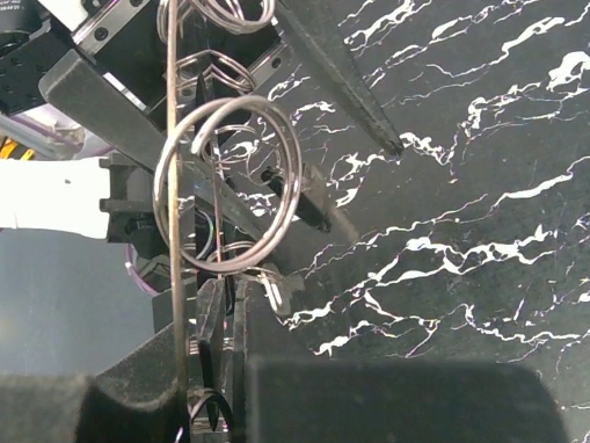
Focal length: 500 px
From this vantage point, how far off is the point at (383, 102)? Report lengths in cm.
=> 52 cm
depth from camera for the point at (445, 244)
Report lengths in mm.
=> 441 mm
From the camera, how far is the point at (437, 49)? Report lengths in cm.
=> 51 cm
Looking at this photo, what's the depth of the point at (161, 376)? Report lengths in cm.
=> 8 cm
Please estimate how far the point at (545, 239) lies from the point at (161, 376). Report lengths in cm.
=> 39 cm
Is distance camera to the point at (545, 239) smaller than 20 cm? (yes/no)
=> no
